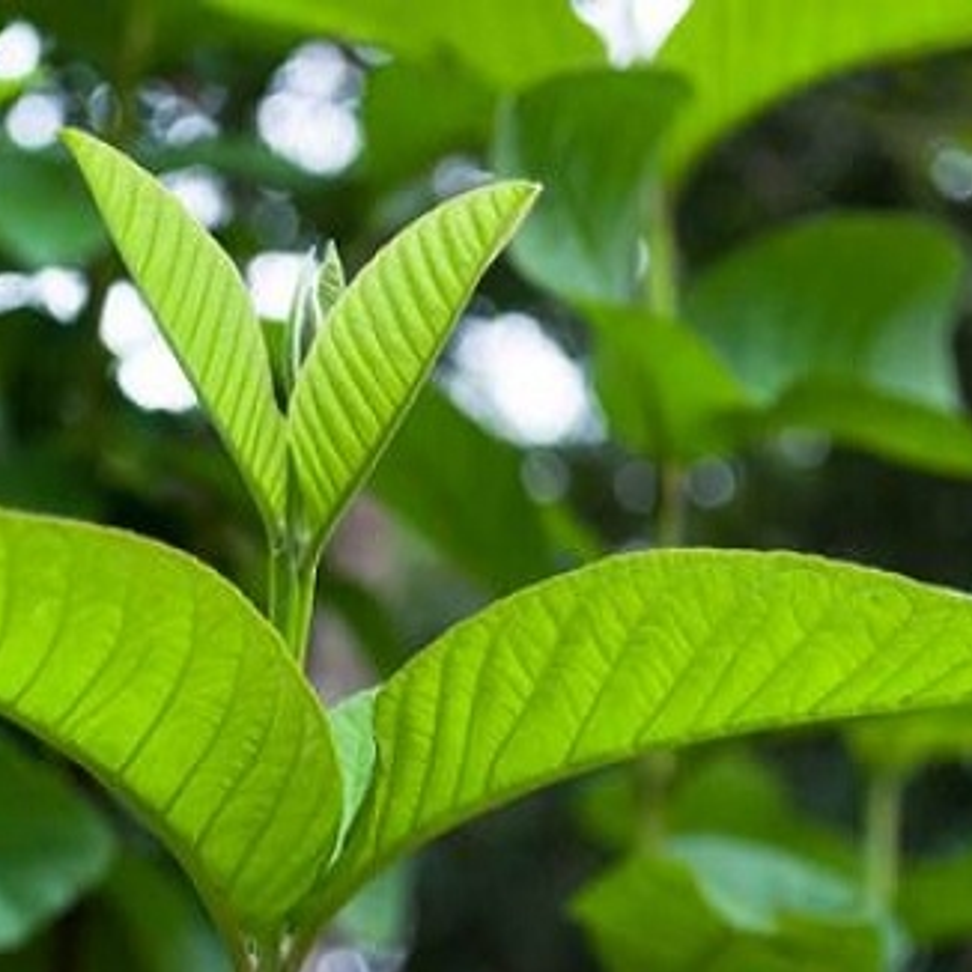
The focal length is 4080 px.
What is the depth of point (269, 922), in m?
0.507
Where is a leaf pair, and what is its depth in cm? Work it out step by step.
Pixel: (341, 353)
Edge pixels: (67, 144), (424, 377)
Size in the image = sqrt((424 - 67)**2 + (377 - 144)**2) = 426 px
Actual size ~ 5.2 cm
Distance = focal length * actual size / size in the image = 4080 * 5.2 / 426 = 49.8 cm
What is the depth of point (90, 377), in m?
0.802
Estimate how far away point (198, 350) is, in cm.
49.5
